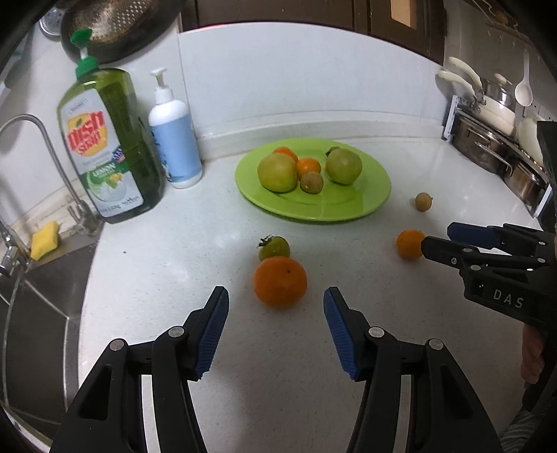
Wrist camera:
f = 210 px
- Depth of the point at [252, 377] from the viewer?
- Close to 13.4 cm.
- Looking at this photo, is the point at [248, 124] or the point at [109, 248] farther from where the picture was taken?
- The point at [248, 124], it's more distant.
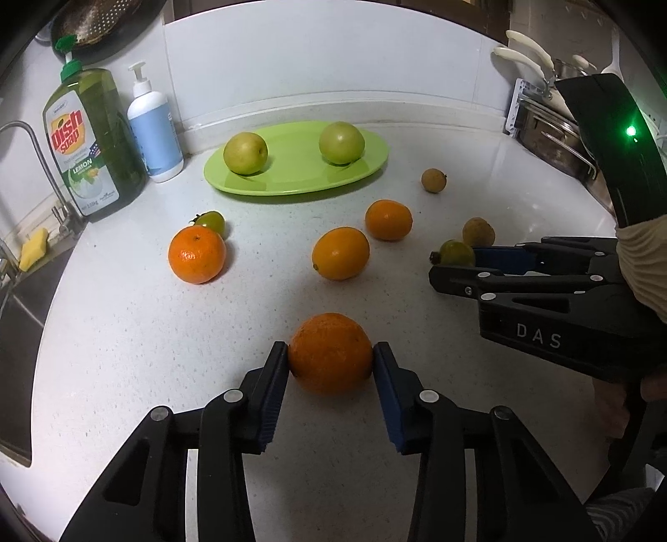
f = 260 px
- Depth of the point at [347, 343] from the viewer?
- Close to 10.3 cm.
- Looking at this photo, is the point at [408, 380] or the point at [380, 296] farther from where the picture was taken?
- The point at [380, 296], it's more distant.
